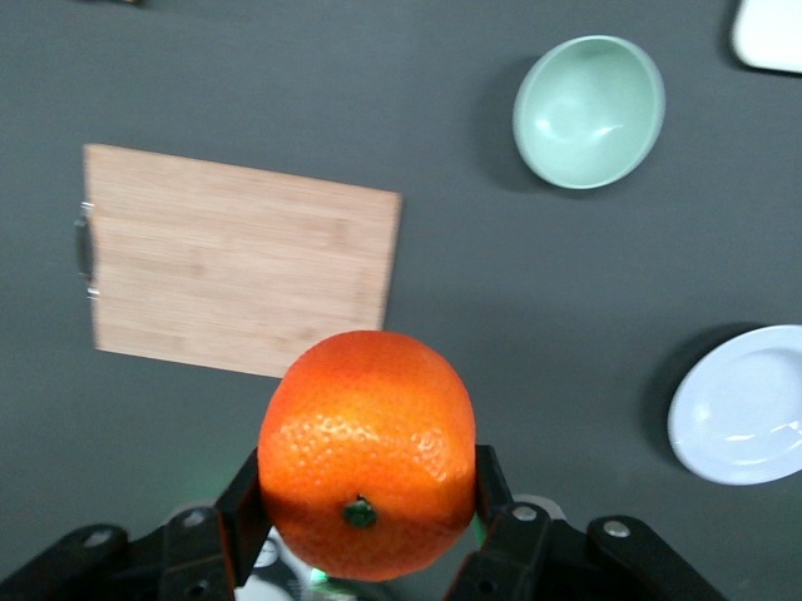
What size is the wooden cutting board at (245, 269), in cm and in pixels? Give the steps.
Physical size: about 33.2 cm
Endpoints: (93, 246), (388, 292)
Size in the image = sqrt((388 - 93)^2 + (292 - 246)^2) = 299 px
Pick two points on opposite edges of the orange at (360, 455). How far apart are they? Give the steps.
Physical size: about 6.0 cm
Endpoints: (257, 455), (474, 455)
Size in the image = 474 - 257 = 217 px
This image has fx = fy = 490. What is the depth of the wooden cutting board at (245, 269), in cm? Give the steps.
Distance = focal length * physical size / size in the image = 490 * 33.2 / 299 = 54.4 cm
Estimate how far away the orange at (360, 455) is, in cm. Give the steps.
Distance = focal length * physical size / size in the image = 490 * 6.0 / 217 = 13.5 cm
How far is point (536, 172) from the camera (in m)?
0.470
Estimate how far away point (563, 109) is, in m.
0.491
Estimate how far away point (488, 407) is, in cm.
61.2
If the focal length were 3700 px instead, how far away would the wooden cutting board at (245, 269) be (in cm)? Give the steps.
Distance = focal length * physical size / size in the image = 3700 * 33.2 / 299 = 410.8 cm
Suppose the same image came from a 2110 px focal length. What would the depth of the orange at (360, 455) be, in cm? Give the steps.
Distance = focal length * physical size / size in the image = 2110 * 6.0 / 217 = 58.3 cm
